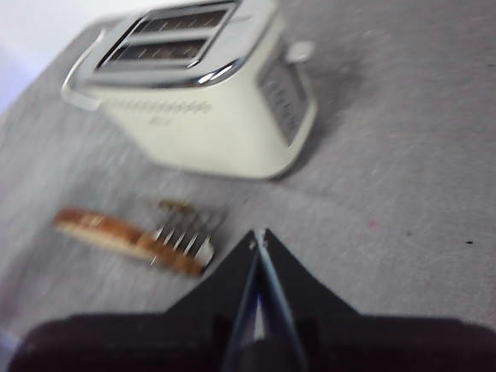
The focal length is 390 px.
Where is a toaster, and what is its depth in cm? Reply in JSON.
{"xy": [204, 82], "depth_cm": 36.4}
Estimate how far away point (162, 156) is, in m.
0.537
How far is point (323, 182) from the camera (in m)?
0.461
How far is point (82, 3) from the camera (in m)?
1.045
